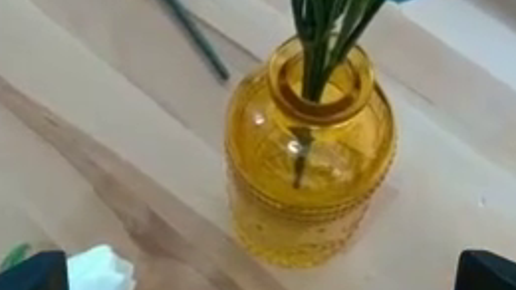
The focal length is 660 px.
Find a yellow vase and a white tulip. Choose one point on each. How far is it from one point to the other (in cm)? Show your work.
Yellow vase: pixel (310, 151), depth ≈ 22.7 cm
White tulip: pixel (98, 271), depth ≈ 29.1 cm
Gap in the image plane ≈ 9.9 cm
Depth gap = 29.1 - 22.7 = 6.4 cm
Distance = sqrt(gap in the image plane^2 + depth gap^2) = sqrt(9.9^2 + 6.4^2) = 11.8 cm
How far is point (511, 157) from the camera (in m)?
0.336
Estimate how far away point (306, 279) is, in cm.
31.6
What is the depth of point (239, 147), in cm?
24.3
